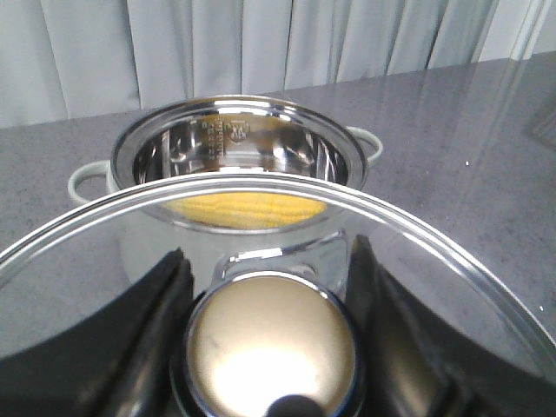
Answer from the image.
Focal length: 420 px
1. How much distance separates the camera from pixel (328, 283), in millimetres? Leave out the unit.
236
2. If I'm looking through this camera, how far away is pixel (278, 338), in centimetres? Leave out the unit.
9.4
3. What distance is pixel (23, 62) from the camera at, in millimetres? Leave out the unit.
619
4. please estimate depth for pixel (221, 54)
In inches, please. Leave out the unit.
30.0
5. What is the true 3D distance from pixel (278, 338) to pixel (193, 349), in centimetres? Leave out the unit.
1.8
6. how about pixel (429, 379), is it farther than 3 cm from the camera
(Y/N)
Y
